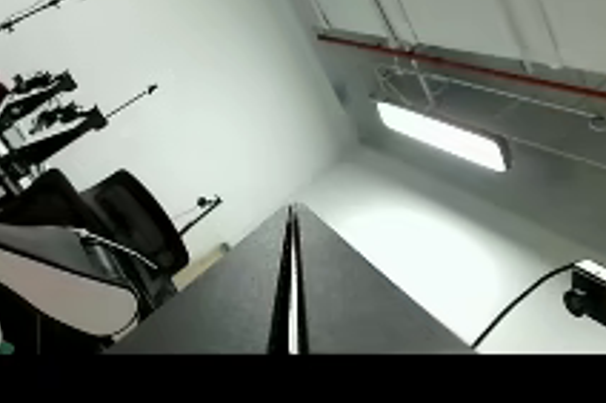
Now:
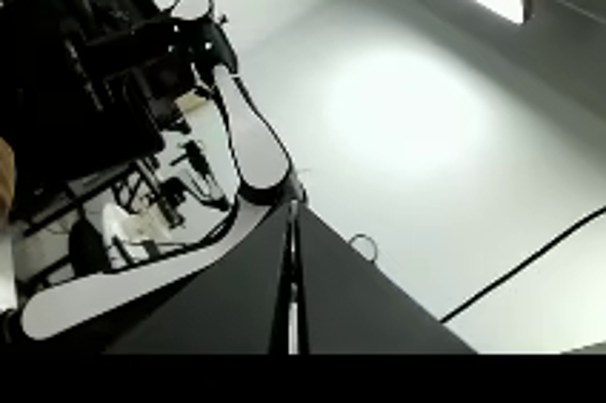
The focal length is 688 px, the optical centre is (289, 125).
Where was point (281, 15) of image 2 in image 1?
[276, 192]
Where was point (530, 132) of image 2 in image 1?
[534, 277]
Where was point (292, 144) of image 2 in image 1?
hidden
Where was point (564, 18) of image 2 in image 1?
[546, 162]
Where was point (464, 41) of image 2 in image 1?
[455, 195]
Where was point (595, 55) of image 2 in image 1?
[583, 193]
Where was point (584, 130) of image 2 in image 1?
hidden
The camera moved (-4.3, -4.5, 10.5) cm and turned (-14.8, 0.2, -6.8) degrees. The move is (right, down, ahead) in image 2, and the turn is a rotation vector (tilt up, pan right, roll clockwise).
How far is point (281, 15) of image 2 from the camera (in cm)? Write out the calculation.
In image 1: (276, 192)
Lens distortion: small
Without the rotation = (276, 192) rotated by (14.8, -0.2, 6.8) degrees = (276, 11)
Disparity in x = 276 − 281 = -5 px, too small to triangulate
Estimated depth ≈ 528.0 cm
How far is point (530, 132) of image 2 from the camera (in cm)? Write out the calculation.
In image 1: (534, 277)
Lens distortion: small
Without the rotation = (534, 277) rotated by (14.8, -0.2, 6.8) degrees = (516, 124)
Disparity in x = 516 − 530 = -14 px
Pixels from centre = 516 − 289 = 227 px
Depth = (focal length × move right − pixels from centre × move ahead) / disparity = (688 × (-4.3) − 227 × 10.5) / (-14) = (-2958.4 − 2383.5) / (-14) = -5341.9 / (-14) = 381.6 cm
